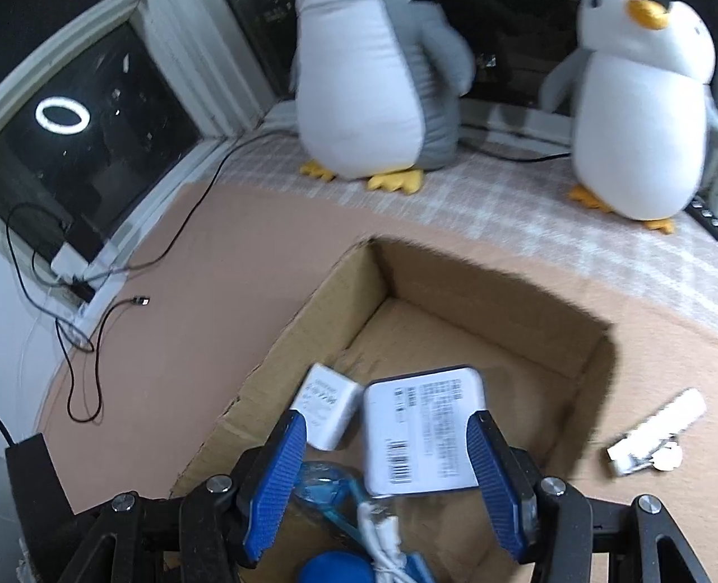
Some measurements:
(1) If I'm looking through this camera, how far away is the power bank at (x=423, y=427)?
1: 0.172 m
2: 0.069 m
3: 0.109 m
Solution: 1
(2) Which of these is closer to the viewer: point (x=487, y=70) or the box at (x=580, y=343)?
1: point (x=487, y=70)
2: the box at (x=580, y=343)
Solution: 2
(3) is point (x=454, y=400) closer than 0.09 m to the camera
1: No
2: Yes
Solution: 1
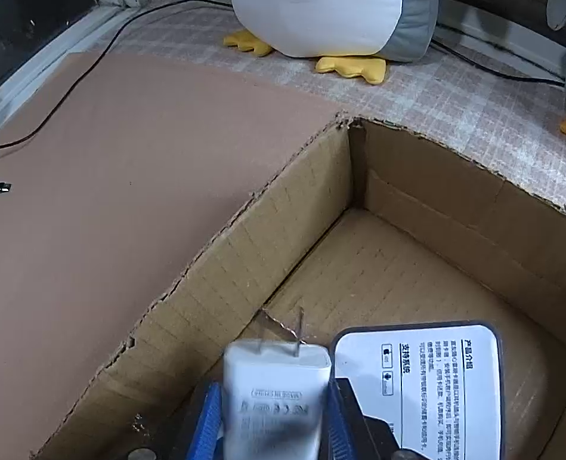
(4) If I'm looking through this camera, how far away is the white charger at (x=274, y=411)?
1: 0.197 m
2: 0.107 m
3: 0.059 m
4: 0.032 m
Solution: 2
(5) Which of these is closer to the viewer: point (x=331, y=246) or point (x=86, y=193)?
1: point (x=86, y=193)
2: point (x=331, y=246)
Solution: 2
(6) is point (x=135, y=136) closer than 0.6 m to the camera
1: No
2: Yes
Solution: 2
